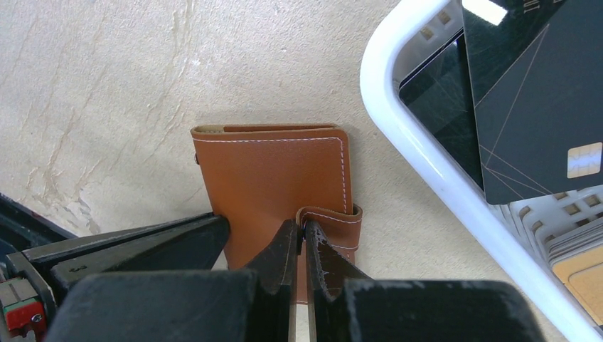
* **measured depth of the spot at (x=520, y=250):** 0.103 m.
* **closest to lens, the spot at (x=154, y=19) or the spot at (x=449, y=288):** The spot at (x=449, y=288).
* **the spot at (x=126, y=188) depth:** 0.192 m.
